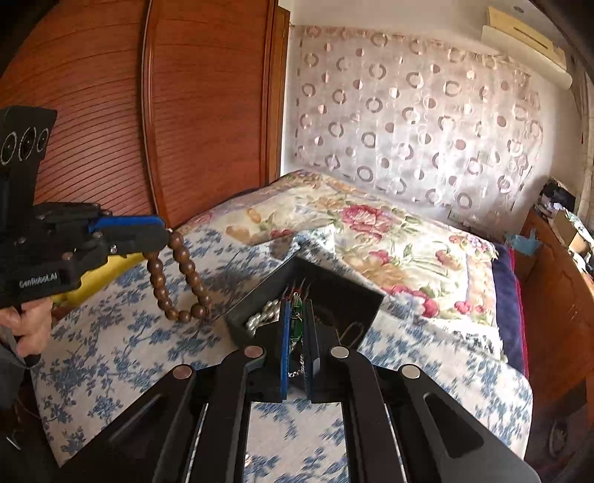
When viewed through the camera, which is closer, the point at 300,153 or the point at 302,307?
the point at 302,307

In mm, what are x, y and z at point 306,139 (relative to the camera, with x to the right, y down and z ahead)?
(98, -1090, 2072)

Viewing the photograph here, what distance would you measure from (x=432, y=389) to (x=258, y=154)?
137.6cm

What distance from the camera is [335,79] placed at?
159.6cm

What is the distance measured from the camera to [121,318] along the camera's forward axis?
9.90 inches

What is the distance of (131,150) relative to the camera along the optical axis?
638mm

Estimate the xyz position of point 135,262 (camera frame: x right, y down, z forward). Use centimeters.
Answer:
(-46.0, 3.4, 53.7)

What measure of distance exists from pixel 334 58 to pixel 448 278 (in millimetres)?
1968

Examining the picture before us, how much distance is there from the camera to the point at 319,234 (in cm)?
92.4

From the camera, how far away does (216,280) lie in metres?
0.332

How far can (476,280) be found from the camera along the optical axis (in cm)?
76.3

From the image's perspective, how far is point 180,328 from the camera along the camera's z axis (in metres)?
0.258

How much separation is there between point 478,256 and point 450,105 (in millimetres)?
1244

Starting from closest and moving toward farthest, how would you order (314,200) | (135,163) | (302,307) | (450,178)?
(302,307) < (135,163) < (314,200) < (450,178)

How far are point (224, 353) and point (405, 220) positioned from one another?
1.141m

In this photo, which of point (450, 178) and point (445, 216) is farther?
point (445, 216)

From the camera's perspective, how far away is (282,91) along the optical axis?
1.839 metres

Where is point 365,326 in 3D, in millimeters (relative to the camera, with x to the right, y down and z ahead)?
(77, 83, 235)

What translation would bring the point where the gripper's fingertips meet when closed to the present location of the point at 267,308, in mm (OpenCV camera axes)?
(-36, 34, 139)

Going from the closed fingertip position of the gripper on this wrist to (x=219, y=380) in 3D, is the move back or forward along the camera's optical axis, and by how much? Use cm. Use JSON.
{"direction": "back", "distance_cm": 6.6}

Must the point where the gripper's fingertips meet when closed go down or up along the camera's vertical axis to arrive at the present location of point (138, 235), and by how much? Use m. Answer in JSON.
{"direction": "up", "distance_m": 0.046}

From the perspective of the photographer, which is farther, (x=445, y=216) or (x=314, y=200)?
(x=445, y=216)

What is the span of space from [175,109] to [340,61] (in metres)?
1.598

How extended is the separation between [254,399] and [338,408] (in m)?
0.176

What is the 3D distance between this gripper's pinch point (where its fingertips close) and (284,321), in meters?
0.030

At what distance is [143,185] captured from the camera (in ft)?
2.459

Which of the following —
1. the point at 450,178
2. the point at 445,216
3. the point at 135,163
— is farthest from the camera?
the point at 445,216
